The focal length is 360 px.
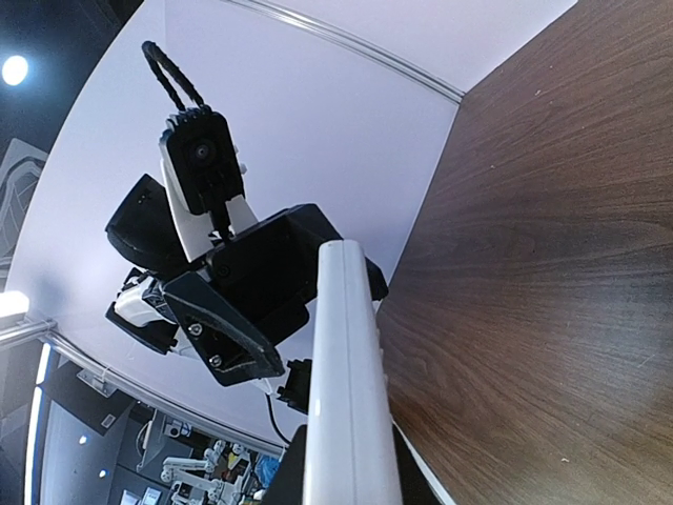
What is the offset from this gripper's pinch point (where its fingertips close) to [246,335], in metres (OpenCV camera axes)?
(-0.040, -0.020, 0.046)

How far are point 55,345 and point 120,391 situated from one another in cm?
23.0

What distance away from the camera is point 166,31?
2.493 feet

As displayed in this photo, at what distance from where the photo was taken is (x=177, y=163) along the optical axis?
16.8cm

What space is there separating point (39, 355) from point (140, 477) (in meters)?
4.956

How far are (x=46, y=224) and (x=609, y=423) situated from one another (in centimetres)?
107.9

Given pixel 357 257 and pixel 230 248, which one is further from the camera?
pixel 230 248

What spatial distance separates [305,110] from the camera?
0.815 metres

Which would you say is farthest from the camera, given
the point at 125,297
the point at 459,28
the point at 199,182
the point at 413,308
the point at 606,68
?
the point at 459,28

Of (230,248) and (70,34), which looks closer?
(230,248)

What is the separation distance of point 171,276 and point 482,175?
19.06 inches

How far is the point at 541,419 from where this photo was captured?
23.4 centimetres

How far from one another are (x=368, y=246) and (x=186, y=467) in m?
1.145

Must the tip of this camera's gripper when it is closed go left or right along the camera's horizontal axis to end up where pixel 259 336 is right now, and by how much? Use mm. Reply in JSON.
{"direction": "left", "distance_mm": 34}

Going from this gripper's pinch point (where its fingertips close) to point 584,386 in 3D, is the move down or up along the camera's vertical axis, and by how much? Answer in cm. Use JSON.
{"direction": "down", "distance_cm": 4.7}

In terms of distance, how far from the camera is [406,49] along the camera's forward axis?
0.797m

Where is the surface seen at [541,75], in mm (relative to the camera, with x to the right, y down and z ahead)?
(314, -276, 455)

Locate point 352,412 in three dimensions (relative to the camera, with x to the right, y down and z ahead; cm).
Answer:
(0.2, 3.0, 6.2)

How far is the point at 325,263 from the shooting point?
119 millimetres

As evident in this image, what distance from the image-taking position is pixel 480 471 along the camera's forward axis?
266mm

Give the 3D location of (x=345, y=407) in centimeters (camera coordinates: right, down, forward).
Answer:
(0.1, 3.0, 6.4)

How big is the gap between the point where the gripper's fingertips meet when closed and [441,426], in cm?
32.4

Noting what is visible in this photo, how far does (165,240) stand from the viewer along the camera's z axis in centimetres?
24.2

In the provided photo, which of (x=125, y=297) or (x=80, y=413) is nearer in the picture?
(x=125, y=297)

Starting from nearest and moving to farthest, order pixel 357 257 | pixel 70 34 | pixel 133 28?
pixel 357 257, pixel 133 28, pixel 70 34

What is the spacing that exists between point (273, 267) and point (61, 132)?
2.975ft

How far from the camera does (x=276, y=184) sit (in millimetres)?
797
